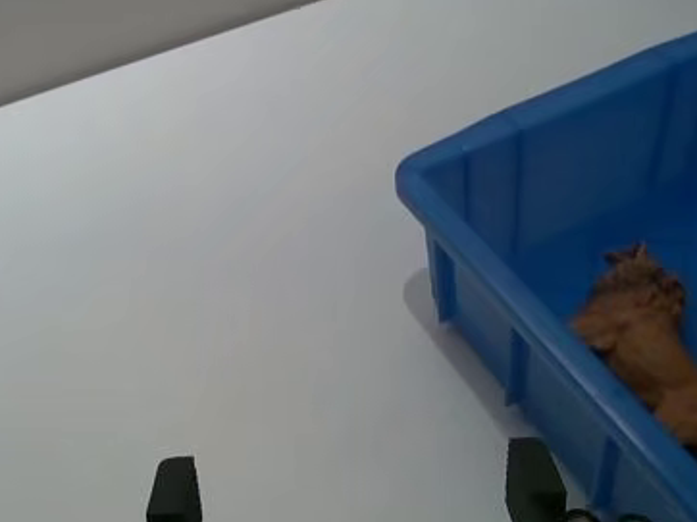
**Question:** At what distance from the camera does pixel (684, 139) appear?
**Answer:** That's 322 millimeters.

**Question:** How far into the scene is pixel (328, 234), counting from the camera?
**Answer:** 348 millimeters from the camera.

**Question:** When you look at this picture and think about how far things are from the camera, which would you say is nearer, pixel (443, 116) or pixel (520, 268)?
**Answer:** pixel (520, 268)

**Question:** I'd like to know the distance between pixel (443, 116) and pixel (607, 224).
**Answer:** Close to 113 millimeters.

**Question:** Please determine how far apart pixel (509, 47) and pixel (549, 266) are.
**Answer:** My estimate is 177 millimeters.

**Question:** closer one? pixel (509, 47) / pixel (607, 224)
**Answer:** pixel (607, 224)

